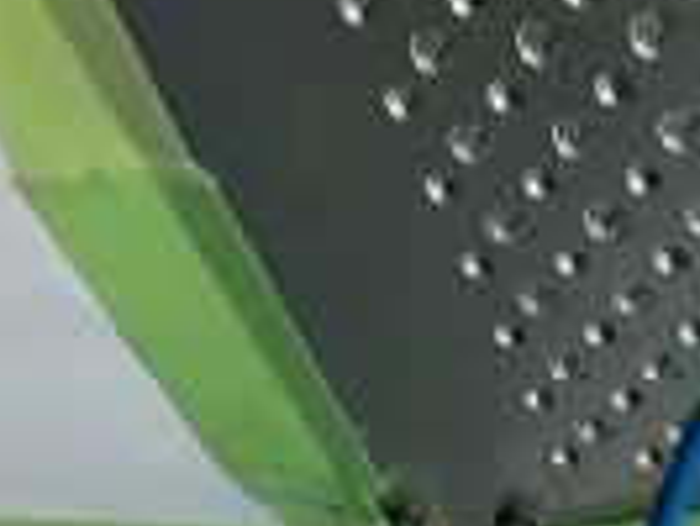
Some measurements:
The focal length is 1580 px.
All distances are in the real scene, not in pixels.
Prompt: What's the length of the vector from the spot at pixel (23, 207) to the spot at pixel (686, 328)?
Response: 142mm.

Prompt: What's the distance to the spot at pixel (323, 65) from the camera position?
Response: 293mm.

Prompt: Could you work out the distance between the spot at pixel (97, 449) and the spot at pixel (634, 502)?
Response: 145mm.

